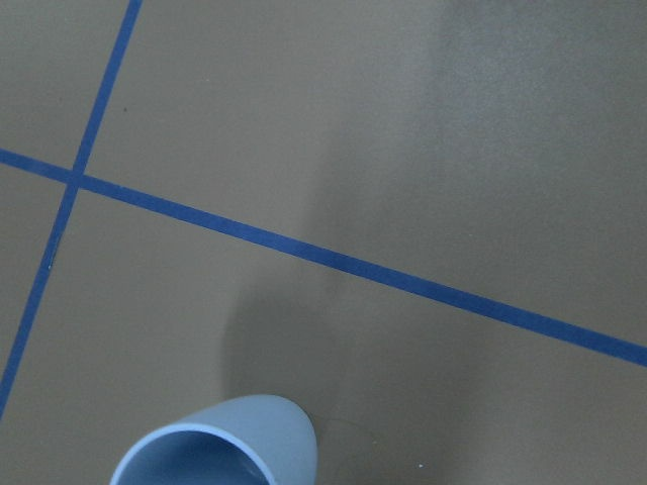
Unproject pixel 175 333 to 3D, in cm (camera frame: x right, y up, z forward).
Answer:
(-9.6, -6.0, 30.1)

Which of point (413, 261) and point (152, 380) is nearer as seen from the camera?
point (413, 261)

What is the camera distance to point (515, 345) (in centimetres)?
26.2

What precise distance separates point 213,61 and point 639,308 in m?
0.30

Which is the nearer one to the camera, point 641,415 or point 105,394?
point 641,415

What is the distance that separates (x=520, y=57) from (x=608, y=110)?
58 mm

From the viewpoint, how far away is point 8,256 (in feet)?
1.08

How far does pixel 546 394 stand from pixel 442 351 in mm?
60

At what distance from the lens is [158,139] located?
1.033 ft

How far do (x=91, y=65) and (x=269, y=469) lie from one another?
0.974 ft

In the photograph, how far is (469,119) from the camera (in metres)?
0.28

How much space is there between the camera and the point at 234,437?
18.2cm

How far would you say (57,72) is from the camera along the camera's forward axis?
1.098 feet

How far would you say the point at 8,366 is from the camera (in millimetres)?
322

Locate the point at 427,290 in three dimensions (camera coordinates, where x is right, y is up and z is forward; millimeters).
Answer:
(60, -29, 273)

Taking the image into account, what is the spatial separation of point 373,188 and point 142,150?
16.0cm

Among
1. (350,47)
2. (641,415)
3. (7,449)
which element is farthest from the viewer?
(7,449)

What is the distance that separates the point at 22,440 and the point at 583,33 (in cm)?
44.1

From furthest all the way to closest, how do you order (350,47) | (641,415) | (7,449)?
(7,449) > (350,47) > (641,415)

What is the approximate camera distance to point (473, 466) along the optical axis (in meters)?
0.26

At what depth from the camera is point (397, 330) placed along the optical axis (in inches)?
10.83

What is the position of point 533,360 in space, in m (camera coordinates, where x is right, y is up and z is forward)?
(0.117, -0.067, 0.260)

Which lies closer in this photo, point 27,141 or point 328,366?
point 328,366
